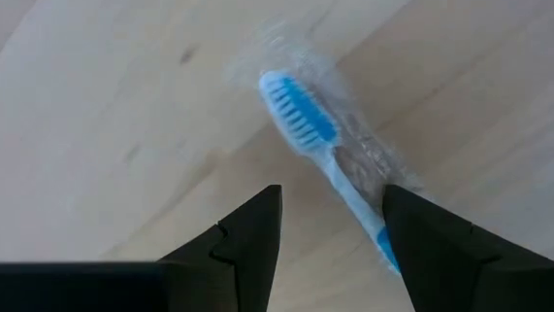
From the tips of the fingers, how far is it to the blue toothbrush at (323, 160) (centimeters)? 1.2
